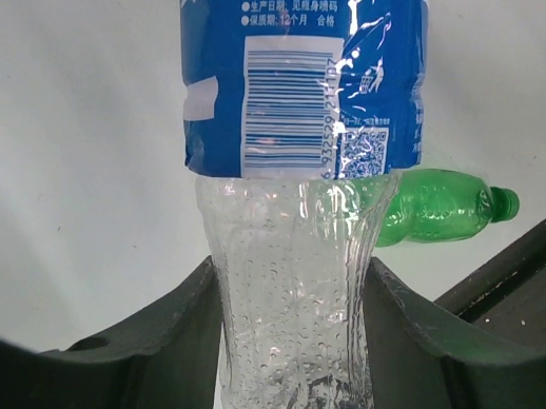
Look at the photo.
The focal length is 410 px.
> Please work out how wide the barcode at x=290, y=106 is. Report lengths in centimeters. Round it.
2 cm
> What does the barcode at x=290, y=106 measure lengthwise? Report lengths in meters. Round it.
0.03 m
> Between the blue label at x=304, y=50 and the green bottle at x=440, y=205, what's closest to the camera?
the blue label
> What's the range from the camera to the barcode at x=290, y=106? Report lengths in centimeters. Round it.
10 cm
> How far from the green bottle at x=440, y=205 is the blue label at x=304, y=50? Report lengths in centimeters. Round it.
24 cm
